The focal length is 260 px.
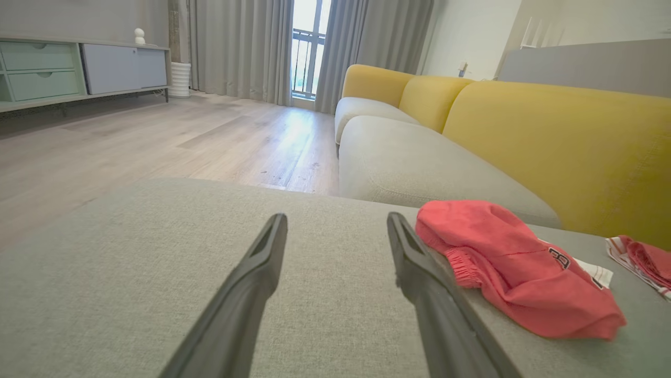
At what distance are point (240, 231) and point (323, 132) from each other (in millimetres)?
2332

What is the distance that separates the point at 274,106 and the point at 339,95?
35.37 inches

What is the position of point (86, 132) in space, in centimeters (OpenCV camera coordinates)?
(-151.3, -41.4, 148.9)

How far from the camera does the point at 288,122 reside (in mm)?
2632

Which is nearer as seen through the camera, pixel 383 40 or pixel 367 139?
pixel 367 139

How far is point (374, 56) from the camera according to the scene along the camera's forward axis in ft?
10.869

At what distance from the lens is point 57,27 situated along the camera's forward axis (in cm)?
162.5

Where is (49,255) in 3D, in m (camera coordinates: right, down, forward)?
(-0.279, 0.054, 0.234)

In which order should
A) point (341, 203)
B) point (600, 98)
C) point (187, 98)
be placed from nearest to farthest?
point (341, 203)
point (600, 98)
point (187, 98)

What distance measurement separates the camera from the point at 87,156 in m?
1.214

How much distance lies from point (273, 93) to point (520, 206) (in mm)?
3458

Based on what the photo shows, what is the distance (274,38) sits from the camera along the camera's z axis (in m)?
3.205

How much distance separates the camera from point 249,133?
2036 millimetres

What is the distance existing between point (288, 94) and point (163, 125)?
198.6cm

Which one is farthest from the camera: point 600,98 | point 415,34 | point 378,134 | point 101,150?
point 415,34

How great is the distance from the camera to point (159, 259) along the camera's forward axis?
0.247m

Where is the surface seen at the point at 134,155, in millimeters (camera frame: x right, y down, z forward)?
(-1053, -233, 1313)

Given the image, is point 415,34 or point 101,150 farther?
point 415,34

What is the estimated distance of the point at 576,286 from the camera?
0.735 ft

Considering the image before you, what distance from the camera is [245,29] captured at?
124.16 inches

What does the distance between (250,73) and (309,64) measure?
799mm

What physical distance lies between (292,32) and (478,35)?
222.6cm

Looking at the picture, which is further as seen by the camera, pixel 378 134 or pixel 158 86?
pixel 158 86
